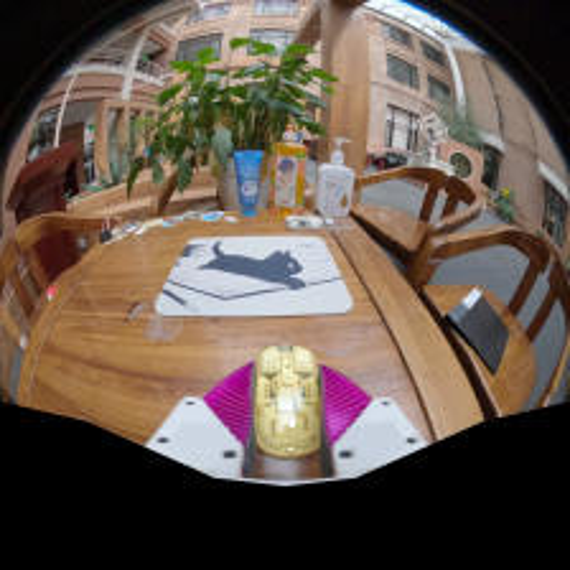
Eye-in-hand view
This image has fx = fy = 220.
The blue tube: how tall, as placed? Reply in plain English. It's 149 millimeters tall.
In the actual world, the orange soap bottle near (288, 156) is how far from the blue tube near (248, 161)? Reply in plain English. Estimated: 91 millimeters.
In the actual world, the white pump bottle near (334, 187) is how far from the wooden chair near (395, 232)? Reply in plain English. About 560 millimeters, straight-line.
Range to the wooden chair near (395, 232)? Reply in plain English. About 892 millimeters from the camera.
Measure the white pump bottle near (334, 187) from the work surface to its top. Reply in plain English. Its top is 129 millimeters up.
